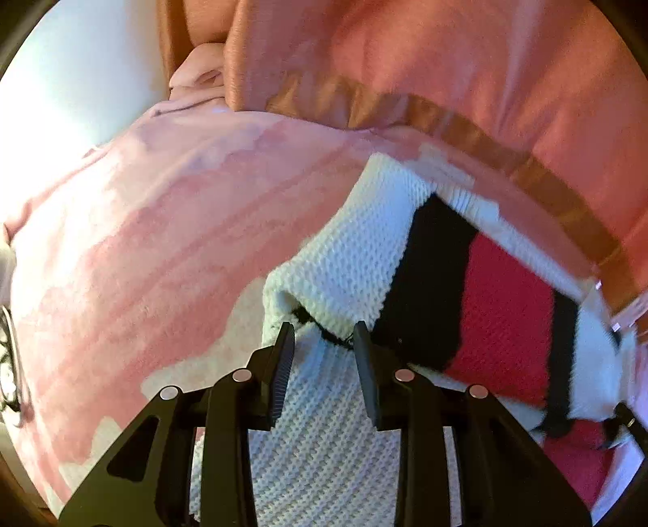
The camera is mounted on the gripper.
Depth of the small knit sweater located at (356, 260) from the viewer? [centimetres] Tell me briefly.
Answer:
Along the camera's viewing axis, the small knit sweater located at (356, 260) is 14.1 cm out.
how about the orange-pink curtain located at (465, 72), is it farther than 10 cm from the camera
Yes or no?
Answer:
yes
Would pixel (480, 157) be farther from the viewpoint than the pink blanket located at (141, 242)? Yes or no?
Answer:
yes
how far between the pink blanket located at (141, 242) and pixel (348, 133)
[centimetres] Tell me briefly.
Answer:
distance from the pink blanket located at (141, 242) to pixel (348, 133) is roughly 25.0 cm
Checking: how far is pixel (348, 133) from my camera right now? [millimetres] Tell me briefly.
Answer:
The camera sees pixel (348, 133) at a depth of 269 mm.
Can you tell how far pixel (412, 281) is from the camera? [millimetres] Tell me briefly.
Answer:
The estimated depth of pixel (412, 281) from the camera is 146 mm.
